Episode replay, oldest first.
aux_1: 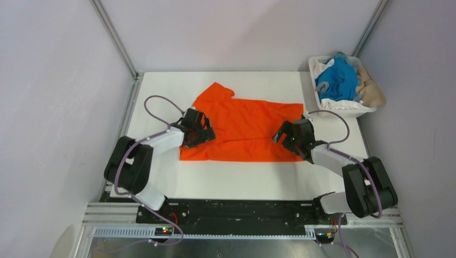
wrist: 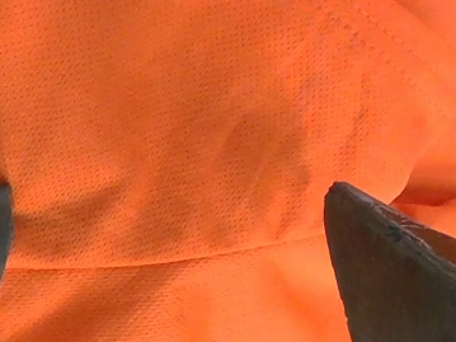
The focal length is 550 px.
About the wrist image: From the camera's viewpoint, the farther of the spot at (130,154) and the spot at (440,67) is the spot at (440,67).
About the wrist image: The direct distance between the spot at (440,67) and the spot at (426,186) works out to 5.0 centimetres.
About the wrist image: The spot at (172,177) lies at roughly 15.6 centimetres from the camera.
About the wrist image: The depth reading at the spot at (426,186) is 21.1 centimetres.
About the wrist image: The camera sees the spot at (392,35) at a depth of 16.6 centimetres.
